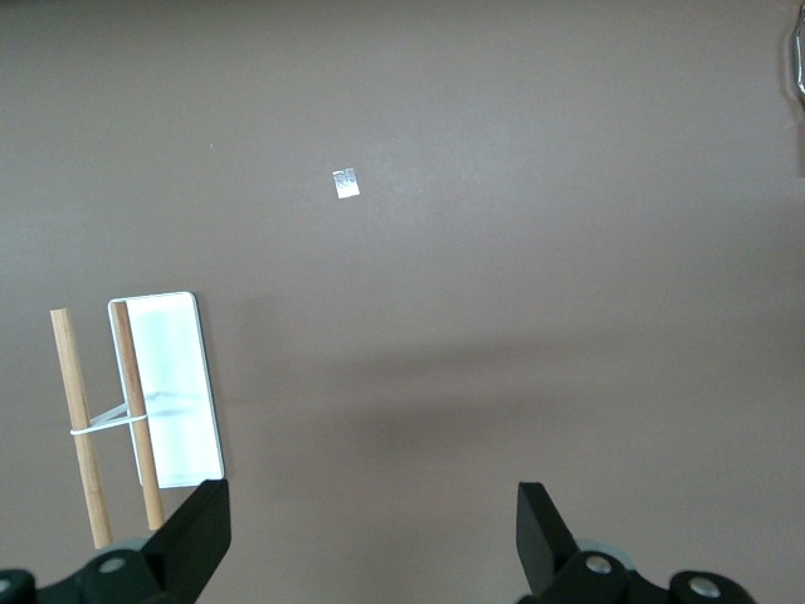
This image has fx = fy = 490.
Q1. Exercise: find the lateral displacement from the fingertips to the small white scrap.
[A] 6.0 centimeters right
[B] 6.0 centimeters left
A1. [B]

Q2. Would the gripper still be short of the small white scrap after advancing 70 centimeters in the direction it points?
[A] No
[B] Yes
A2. [A]

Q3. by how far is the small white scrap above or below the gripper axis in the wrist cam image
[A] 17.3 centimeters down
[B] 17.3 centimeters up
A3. [B]

